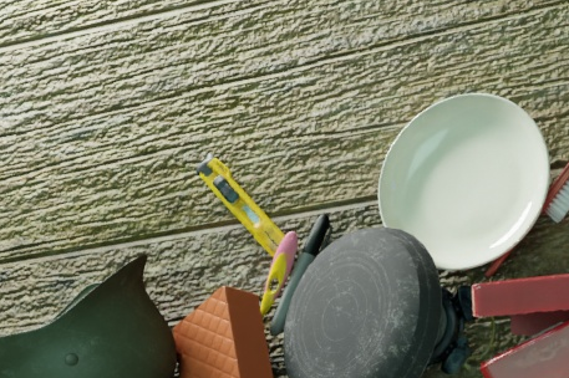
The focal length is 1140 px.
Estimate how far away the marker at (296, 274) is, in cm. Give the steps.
Edges: (328, 214), (271, 333)
Actual span across the line of sight ≈ 13.8 cm
Apparent span = √((328 - 271)² + (333 - 214)²) = 132 px
Distance from the camera = focal length × actual span / apparent span = 1140 × 13.8 / 132 = 119.2 cm
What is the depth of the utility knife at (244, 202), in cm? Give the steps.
Edges: (204, 161), (278, 247)
Actual span across the line of sight ≈ 12.1 cm
Apparent span = √((278 - 204)² + (247 - 161)²) = 113 px
Distance from the camera = focal length × actual span / apparent span = 1140 × 12.1 / 113 = 122.1 cm
